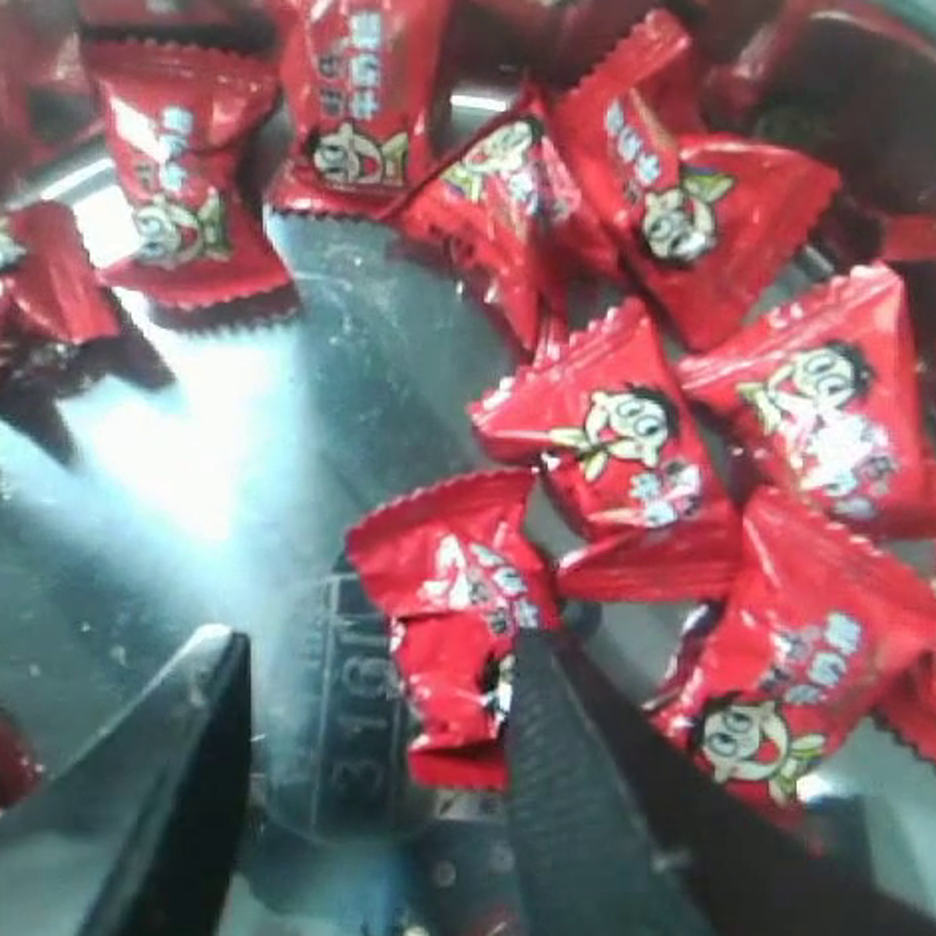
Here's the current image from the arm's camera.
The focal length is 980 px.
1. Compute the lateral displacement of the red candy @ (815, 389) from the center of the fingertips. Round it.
Right 6 centimeters
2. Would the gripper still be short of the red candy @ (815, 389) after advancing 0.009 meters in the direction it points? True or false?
True
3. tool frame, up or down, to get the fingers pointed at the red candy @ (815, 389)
Up
